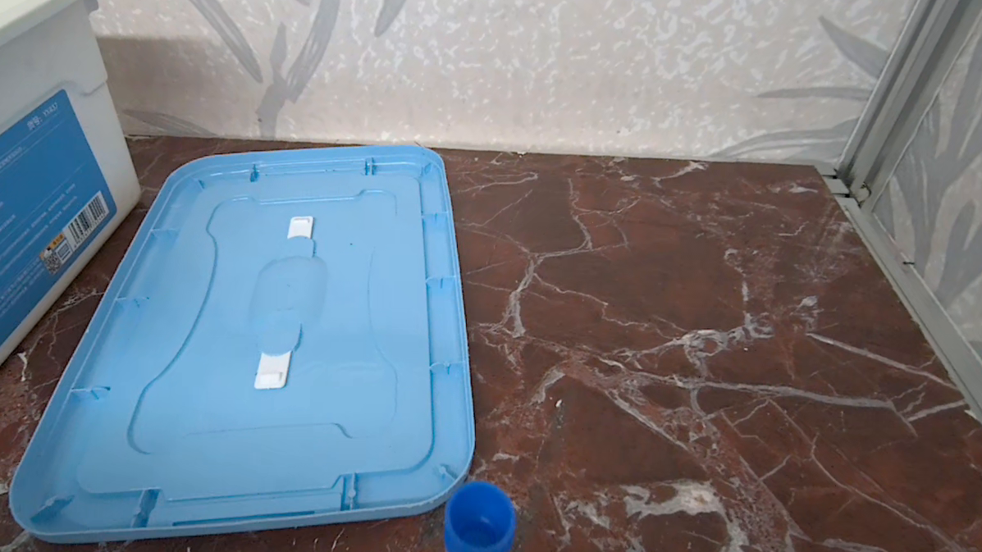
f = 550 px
(1) To centre the blue lid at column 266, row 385 by extending the frame, which side should I extend, left or right?
Solution: Left.
(2) To blur out the blue lid for privacy, which half of the image can stay sharp, left or right?
Solution: Right.
